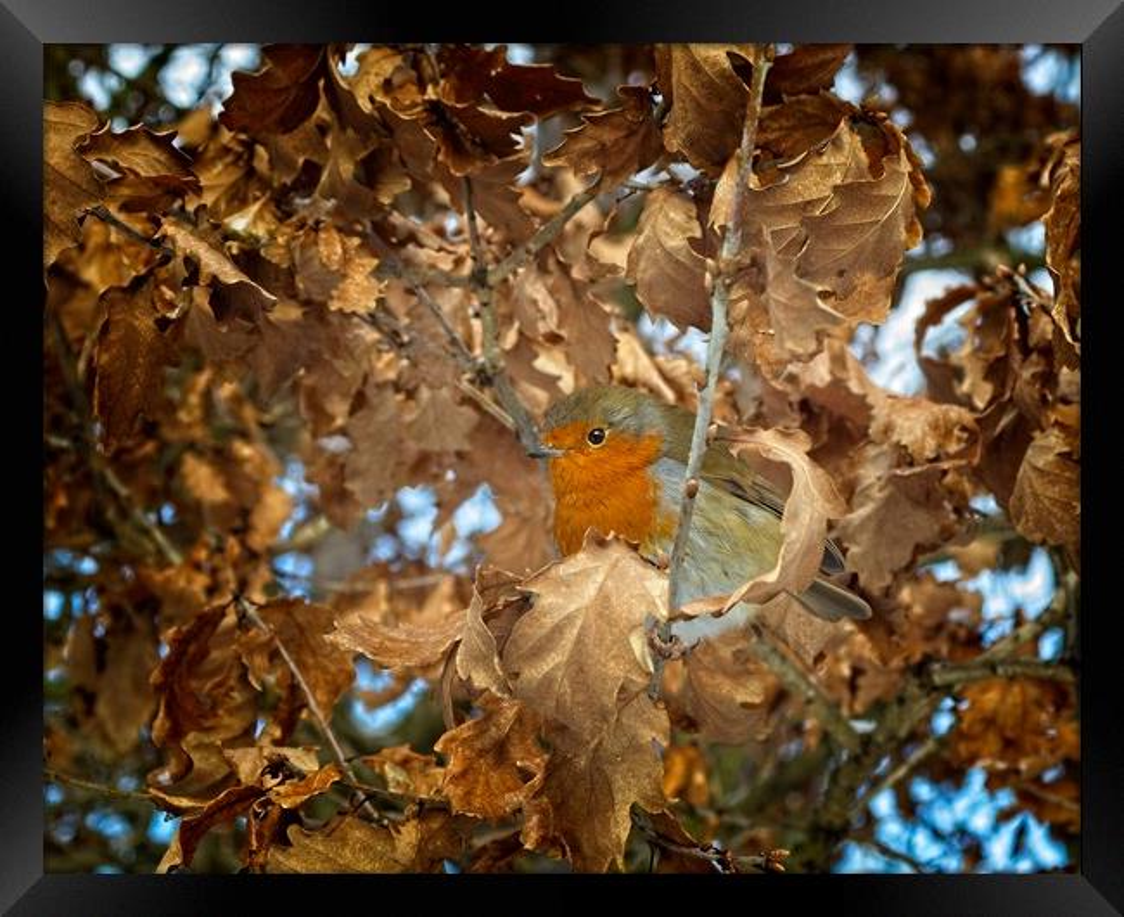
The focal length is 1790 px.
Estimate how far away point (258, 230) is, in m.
0.625
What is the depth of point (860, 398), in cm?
68.4
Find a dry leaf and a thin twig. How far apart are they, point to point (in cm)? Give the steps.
Dry leaf: pixel (66, 175), depth ≈ 57.5 cm
Thin twig: pixel (711, 357), depth ≈ 52.6 cm
Gap across the image ≈ 21.2 cm
Depth gap = 57.5 - 52.6 = 4.9 cm
Straight-line distance = √(gap across the image² + depth gap²) = √(21.2² + 4.9²) = 21.8 cm
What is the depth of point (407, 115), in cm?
60.7
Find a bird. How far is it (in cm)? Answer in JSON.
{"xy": [645, 500], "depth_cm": 67.7}
